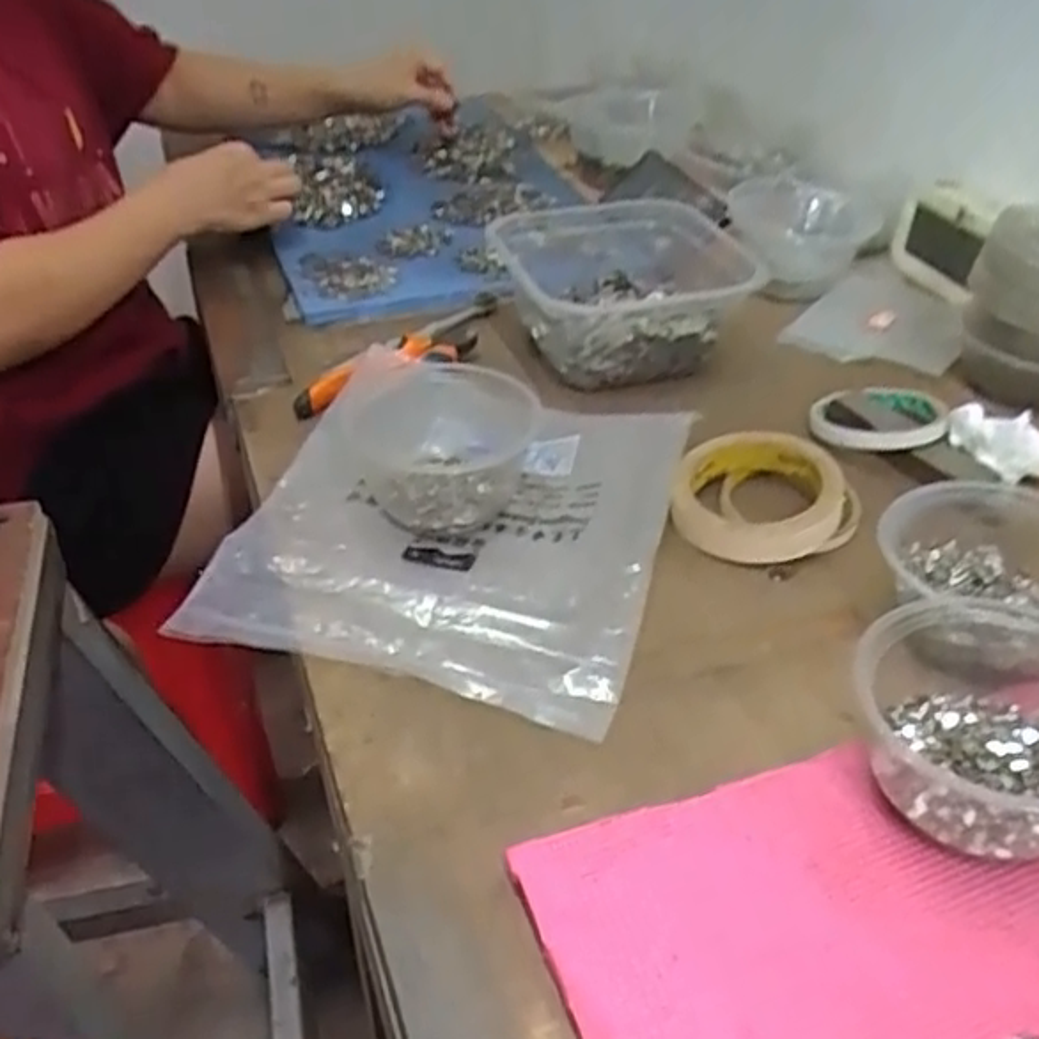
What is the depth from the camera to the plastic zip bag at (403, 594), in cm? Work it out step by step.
Opposite edges: (216, 553), (633, 655)
Physical span across the line of sight ≈ 25.0 cm
Span in the image = √((633 - 216)² + (655 - 553)²) = 429 px
Focal length ≈ 1020 px
Distance from the camera = focal length · physical span / span in the image = 1020 · 25.0 / 429 = 59.4 cm
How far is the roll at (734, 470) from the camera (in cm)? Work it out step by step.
Opposite edges: (671, 498), (858, 498)
Physical span across the line of sight ≈ 11.2 cm
Span in the image = 858 - 671 = 187 px
Distance from the camera = focal length · physical span / span in the image = 1020 · 11.2 / 187 = 61.1 cm
